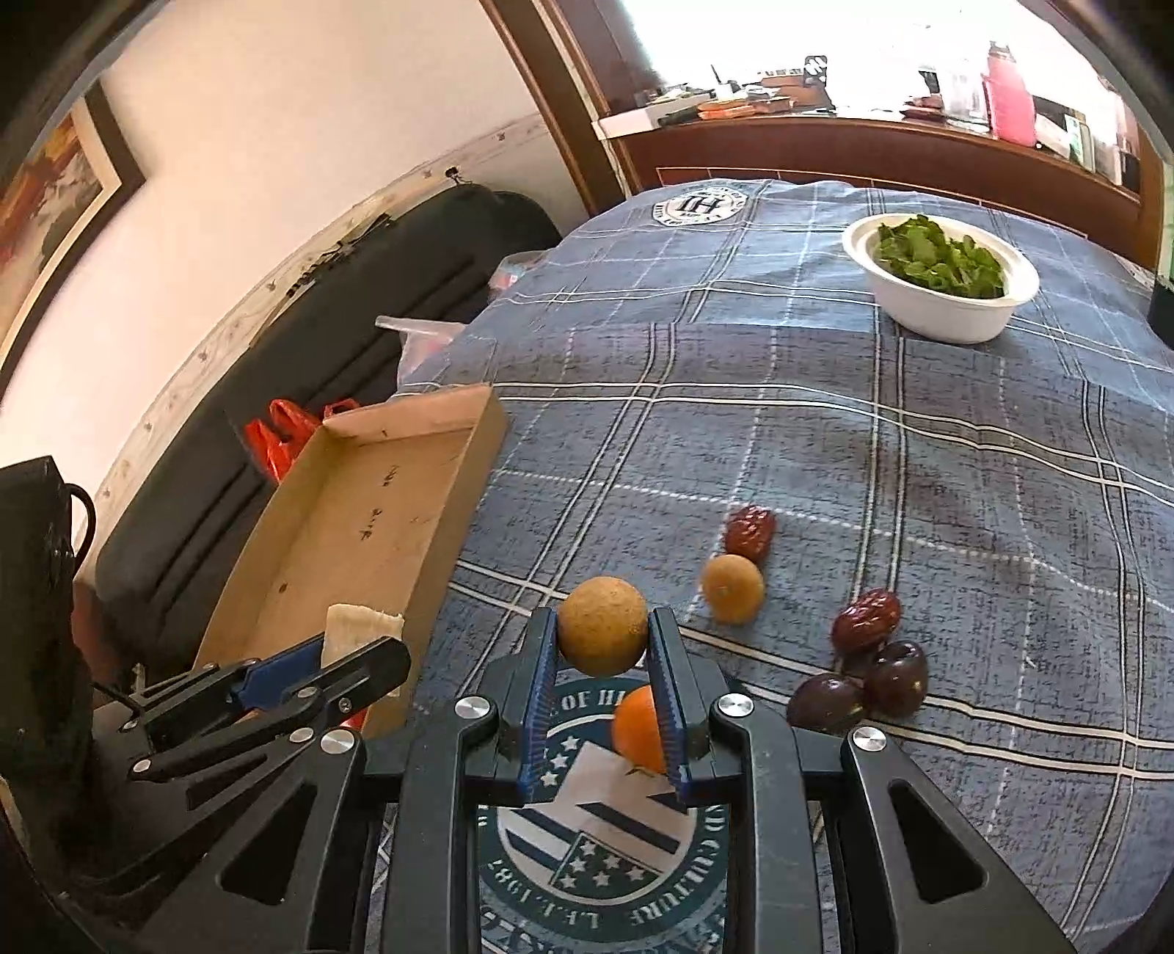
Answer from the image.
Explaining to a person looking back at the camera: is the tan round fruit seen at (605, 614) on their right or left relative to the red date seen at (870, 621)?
right

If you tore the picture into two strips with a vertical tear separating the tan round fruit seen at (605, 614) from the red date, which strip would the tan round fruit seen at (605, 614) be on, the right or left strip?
left

